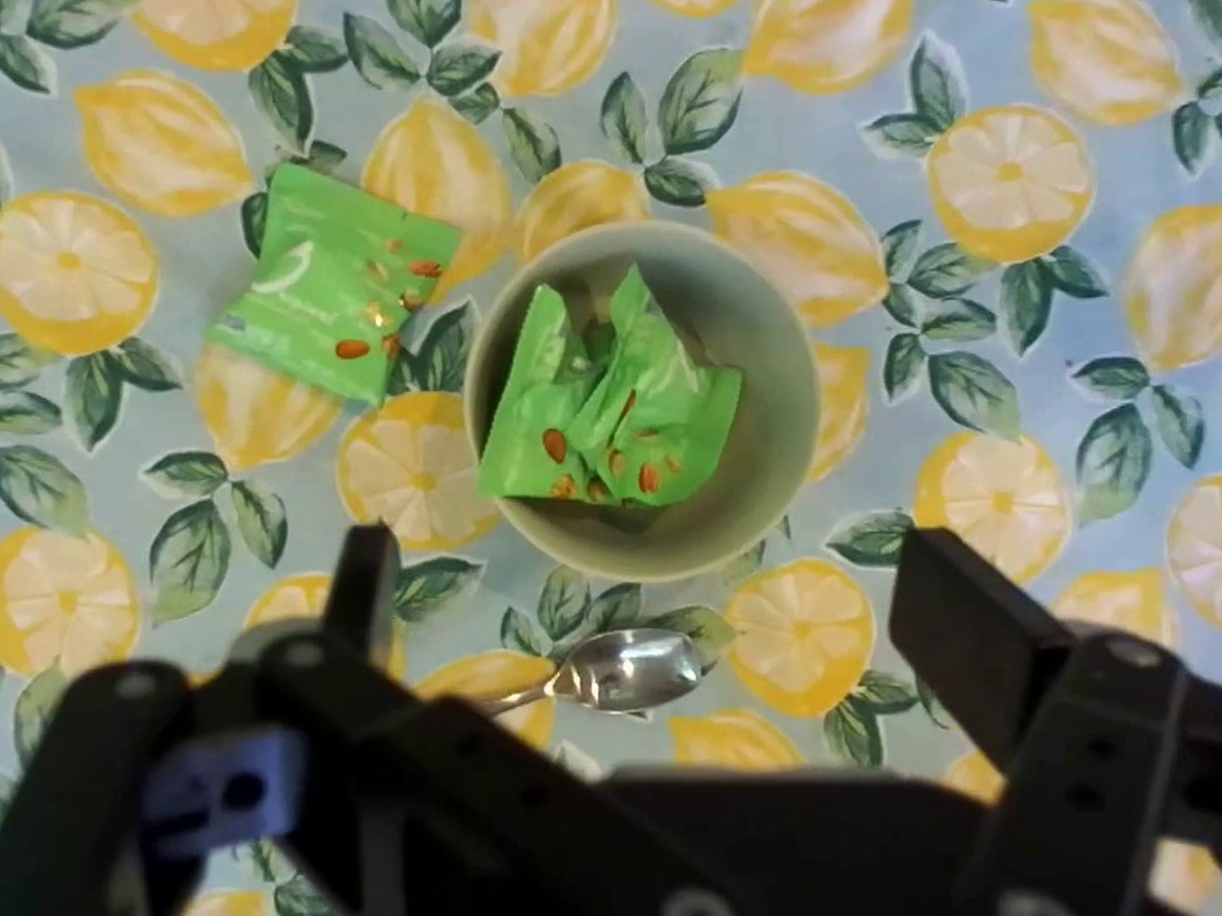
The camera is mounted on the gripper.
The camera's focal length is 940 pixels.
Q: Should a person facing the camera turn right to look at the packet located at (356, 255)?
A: Yes
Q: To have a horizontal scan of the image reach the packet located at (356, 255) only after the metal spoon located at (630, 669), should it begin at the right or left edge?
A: Right
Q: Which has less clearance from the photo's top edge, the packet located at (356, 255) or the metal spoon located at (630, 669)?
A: The packet
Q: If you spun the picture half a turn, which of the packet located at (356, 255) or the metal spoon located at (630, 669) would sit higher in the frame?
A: The metal spoon
